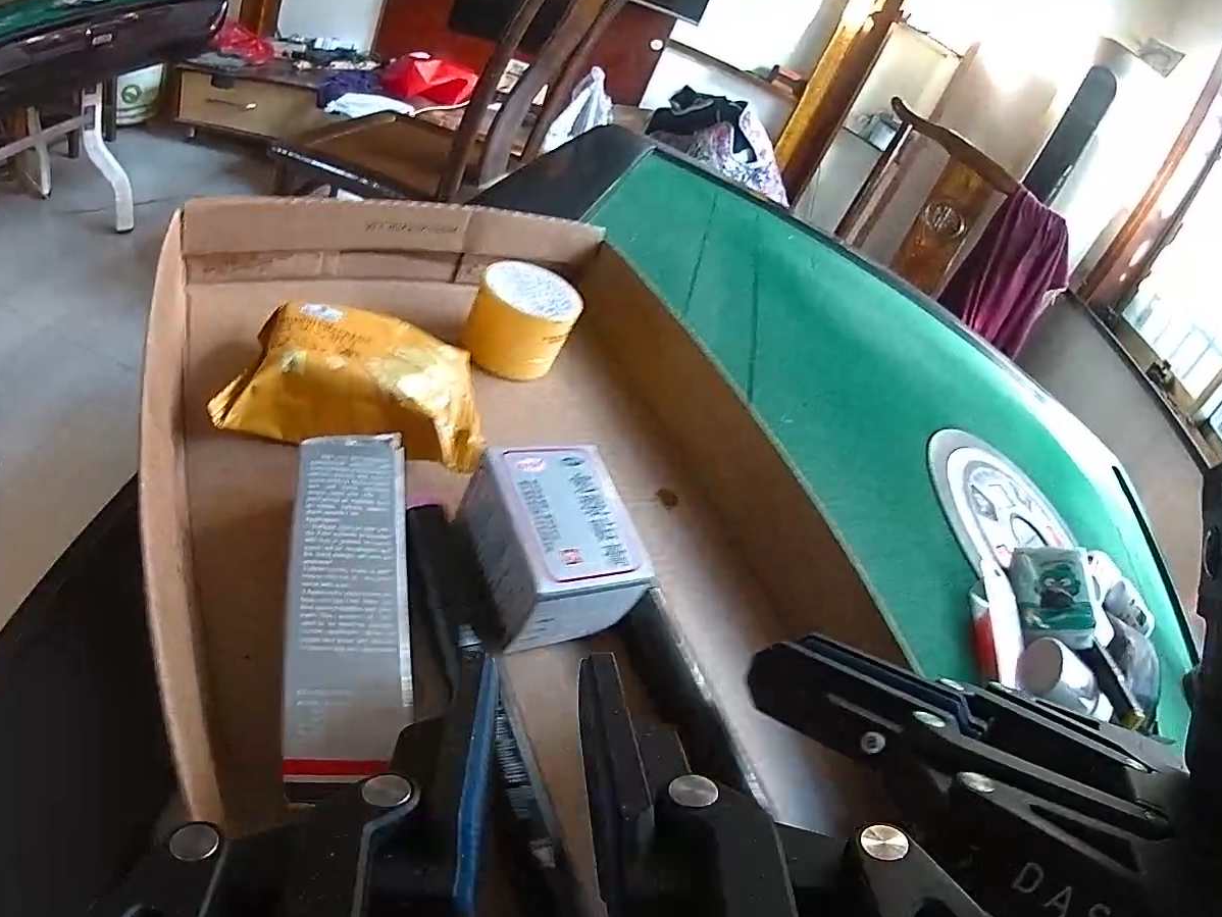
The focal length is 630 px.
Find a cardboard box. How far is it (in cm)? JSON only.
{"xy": [167, 469], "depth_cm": 14.7}
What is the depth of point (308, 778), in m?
0.11
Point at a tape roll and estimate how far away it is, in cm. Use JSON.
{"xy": [524, 317], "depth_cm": 22.2}
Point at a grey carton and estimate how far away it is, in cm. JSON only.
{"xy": [554, 542], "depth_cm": 15.4}
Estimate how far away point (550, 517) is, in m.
0.16
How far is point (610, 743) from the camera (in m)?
0.09
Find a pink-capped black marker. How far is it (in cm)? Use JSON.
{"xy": [554, 889], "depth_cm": 12.5}
